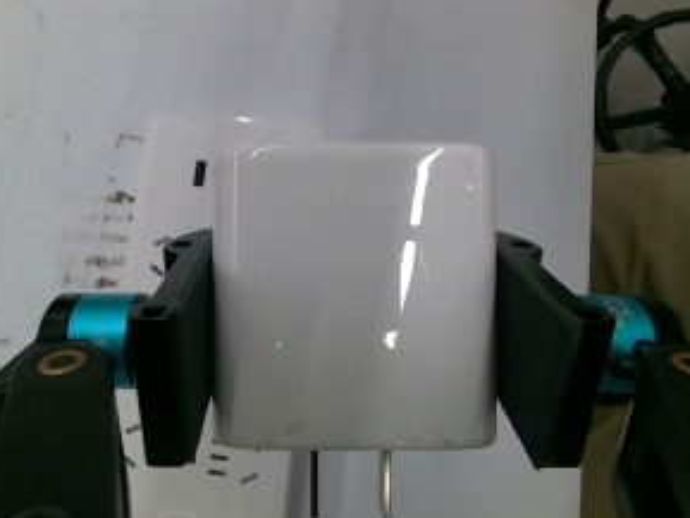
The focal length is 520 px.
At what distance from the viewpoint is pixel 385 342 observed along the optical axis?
0.291 ft

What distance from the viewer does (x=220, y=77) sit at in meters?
0.277

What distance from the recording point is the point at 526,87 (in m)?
0.278

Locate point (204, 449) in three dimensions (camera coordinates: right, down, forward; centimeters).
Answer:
(-6.1, 8.3, 21.9)

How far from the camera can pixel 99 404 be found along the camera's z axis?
59mm

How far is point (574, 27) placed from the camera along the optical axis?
28.4 cm

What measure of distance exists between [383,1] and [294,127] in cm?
8.7

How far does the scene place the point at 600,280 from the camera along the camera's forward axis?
39.3 centimetres

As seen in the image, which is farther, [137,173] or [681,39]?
[681,39]

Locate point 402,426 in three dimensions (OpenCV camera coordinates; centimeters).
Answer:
(1.0, 2.9, 9.1)

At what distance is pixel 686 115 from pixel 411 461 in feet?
2.869

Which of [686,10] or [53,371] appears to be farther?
[686,10]

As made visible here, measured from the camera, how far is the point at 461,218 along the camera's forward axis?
0.090 m

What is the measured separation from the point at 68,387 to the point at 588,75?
0.293m

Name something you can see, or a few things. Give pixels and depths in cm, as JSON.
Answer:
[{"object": "white charger", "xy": [352, 309], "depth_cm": 8.7}]

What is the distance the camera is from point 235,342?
0.284ft

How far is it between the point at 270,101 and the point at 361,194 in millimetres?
205
